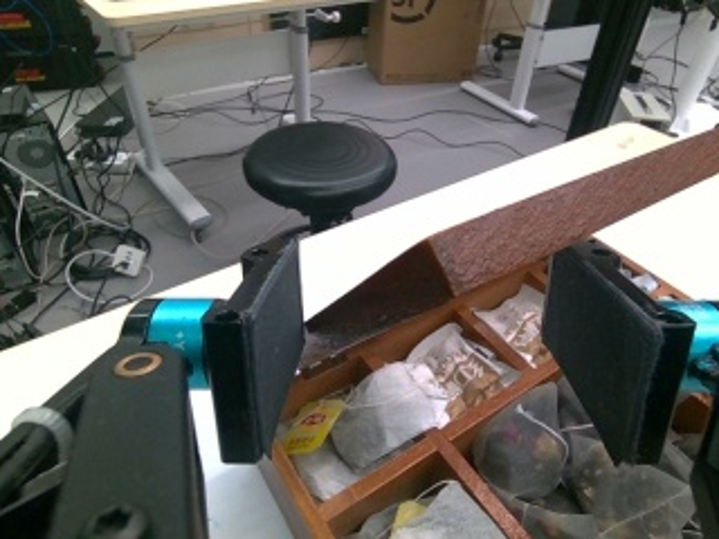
Operator: Of the spot at (358,72) and the spot at (304,52), which one is farther from the camera?
Robot: the spot at (358,72)
Operator: how far apart the spot at (358,72) and the spot at (304,52)
Use m.
Robot: 1.0m
Operator: So how far away from us is the spot at (410,466) in this picture (m)?
Robot: 0.2m
Operator: How far away from the viewer does the spot at (648,474) sit (m)?
Robot: 0.2m
Operator: Based on this photo, what's the distance between the spot at (410,466) and the spot at (32,232) (m)?
Robot: 1.5m
Operator: Given 5m, is the spot at (37,32) nearer the camera than that?
Robot: yep
